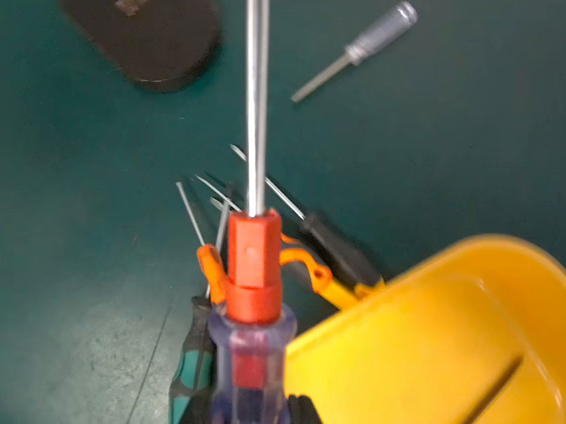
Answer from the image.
Tell me how far into the scene the spot at pixel (x=144, y=197) sits, measured from the camera.
A. 16.3 cm B. 32.8 cm
Answer: B.
Along the viewing direction, how far away is the yellow box @ (x=474, y=348)?
A. 56.9 cm B. 29.2 cm C. 110.9 cm
Answer: B.
Give me the range from the camera to the red screwdriver @ (x=252, y=268).
A. 11.4 cm B. 7.2 cm
Answer: B.
Checking: how far is the spot at pixel (x=341, y=9) from my camera right now?
A. 39.5 cm B. 187.0 cm C. 86.0 cm
Answer: A.
How much distance lies between the red screwdriver @ (x=252, y=268) and the yellow box @ (x=474, y=348), point to point?
A. 18.8 cm B. 43.9 cm C. 28.8 cm D. 12.3 cm
Answer: C.
